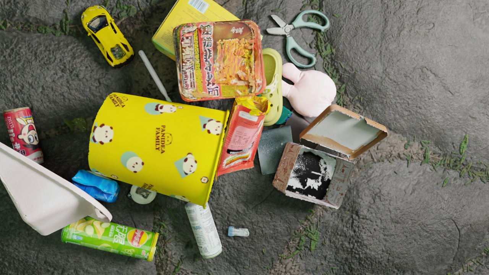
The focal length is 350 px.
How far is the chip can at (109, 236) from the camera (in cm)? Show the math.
Edges: (63, 228), (156, 249)
Real size parallel to the image plane ~ 23.1 cm
Apparent size = sqrt((156 - 63)**2 + (249 - 228)**2) = 95 px
Depth = focal length * real size / apparent size = 350 * 23.1 / 95 = 85.1 cm
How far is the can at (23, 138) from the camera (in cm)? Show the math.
Edges: (21, 107), (37, 163)
Real size parallel to the image plane ~ 13.2 cm
Apparent size = sqrt((37 - 21)**2 + (163 - 107)**2) = 58 px
Depth = focal length * real size / apparent size = 350 * 13.2 / 58 = 79.7 cm
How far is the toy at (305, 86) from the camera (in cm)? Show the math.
Edges: (282, 90), (336, 90)
Real size parallel to the image plane ~ 13.9 cm
Apparent size = 336 - 282 = 54 px
Depth = focal length * real size / apparent size = 350 * 13.9 / 54 = 90.1 cm
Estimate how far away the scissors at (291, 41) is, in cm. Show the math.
Edges: (266, 29), (327, 29)
Real size parallel to the image plane ~ 15.6 cm
Apparent size = 327 - 266 = 61 px
Depth = focal length * real size / apparent size = 350 * 15.6 / 61 = 89.5 cm
